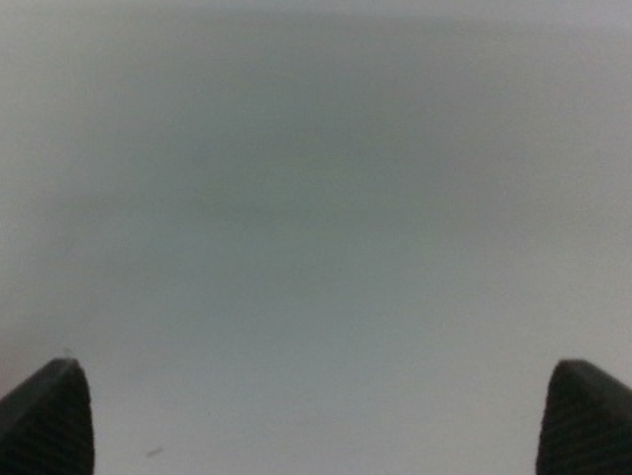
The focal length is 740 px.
[request] From this vantage point, how far off is the point at <297, 278>? No need to be exact. Reply in plain English.
[reply] The camera sees the point at <297, 278> at a depth of 485 millimetres.
[request] Distance from camera to the point at <545, 276>: does it exceed 900 millimetres? True or false?
[reply] False.
[request] Tell me how far into the scene the point at <527, 467> sits, measured from the camera. No need to be exact. Reply in plain English.
[reply] Looking through the camera, the point at <527, 467> is about 427 millimetres away.
[request] Where along the depth axis is the point at <562, 321>, counting from the camera? No need to be exact. Reply in plain English.
[reply] The depth of the point at <562, 321> is 475 millimetres.
